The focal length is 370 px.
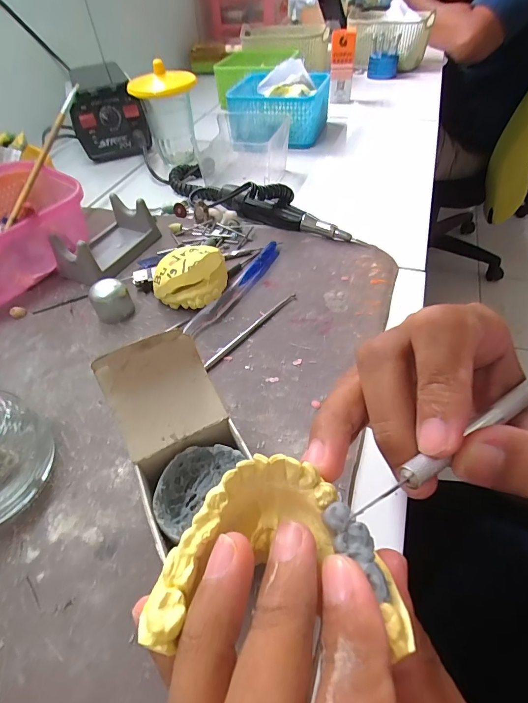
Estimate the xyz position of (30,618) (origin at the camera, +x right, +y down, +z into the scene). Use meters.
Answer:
(-0.110, 0.126, 0.176)

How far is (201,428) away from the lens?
19.7cm

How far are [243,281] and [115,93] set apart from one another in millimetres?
375

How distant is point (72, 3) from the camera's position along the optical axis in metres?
0.616

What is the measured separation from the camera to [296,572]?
9.3 centimetres

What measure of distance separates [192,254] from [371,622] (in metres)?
0.273

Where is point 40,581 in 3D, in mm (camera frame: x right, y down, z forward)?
(-112, 115, 186)

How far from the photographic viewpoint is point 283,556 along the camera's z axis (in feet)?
0.321

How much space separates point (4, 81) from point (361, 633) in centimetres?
72.5

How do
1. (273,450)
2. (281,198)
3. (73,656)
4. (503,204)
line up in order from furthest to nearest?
(503,204) > (281,198) > (273,450) > (73,656)

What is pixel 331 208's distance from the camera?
78.9 centimetres

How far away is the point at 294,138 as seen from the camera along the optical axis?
53.5 centimetres

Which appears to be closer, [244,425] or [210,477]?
[210,477]

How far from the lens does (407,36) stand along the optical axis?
29.49 inches

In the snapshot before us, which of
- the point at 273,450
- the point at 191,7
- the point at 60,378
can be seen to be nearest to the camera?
the point at 273,450

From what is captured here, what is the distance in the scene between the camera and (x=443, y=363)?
121 mm

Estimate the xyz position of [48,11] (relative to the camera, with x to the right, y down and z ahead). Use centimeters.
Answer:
(-37.0, -58.7, 64.2)

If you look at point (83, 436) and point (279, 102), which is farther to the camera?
point (279, 102)

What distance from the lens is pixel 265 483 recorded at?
0.374 feet

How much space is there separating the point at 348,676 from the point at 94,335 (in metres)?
0.287

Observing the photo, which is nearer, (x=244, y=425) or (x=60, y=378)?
(x=244, y=425)

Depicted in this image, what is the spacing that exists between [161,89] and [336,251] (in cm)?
32.5

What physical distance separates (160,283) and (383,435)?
0.230 metres
